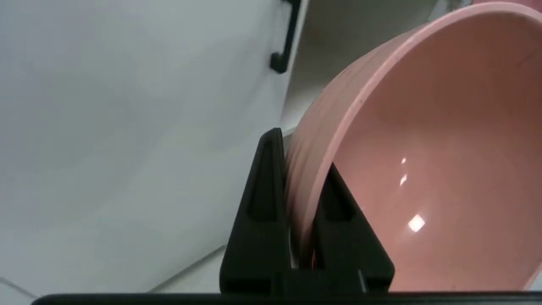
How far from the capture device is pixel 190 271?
725mm

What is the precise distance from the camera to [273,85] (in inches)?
15.27

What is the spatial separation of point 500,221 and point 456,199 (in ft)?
0.072

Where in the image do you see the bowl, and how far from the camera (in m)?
(432, 162), 0.160 m

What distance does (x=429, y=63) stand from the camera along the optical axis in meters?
0.121

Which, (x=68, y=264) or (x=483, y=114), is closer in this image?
(x=483, y=114)

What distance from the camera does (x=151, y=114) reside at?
0.296 meters

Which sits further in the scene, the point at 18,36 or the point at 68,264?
the point at 68,264

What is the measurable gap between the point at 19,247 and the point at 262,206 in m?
0.364

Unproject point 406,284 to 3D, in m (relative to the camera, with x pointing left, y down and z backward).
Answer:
(-0.074, 0.070, -0.150)

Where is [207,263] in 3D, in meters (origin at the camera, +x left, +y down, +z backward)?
(0.171, 0.293, -0.746)

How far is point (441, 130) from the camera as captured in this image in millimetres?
153

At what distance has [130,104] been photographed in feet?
0.895

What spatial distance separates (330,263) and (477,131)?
130mm

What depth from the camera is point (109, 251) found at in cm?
40.9

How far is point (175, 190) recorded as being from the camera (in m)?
0.410

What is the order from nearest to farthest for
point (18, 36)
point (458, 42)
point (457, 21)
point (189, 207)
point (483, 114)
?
point (457, 21) < point (458, 42) < point (483, 114) < point (18, 36) < point (189, 207)

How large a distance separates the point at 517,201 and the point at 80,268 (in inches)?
19.53
